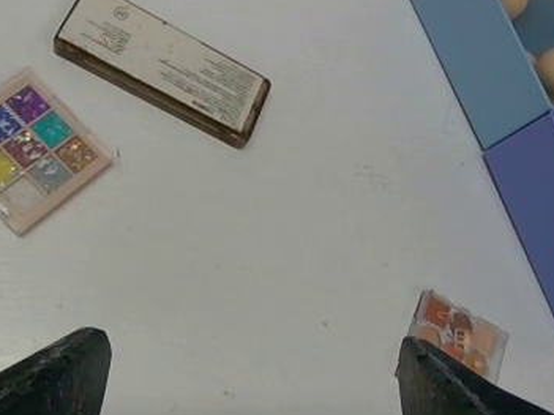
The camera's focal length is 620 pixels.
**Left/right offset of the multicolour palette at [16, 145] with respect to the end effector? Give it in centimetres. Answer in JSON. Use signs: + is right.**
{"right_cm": -13.9}

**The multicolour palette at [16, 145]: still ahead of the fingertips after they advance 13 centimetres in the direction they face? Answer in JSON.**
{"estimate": true}

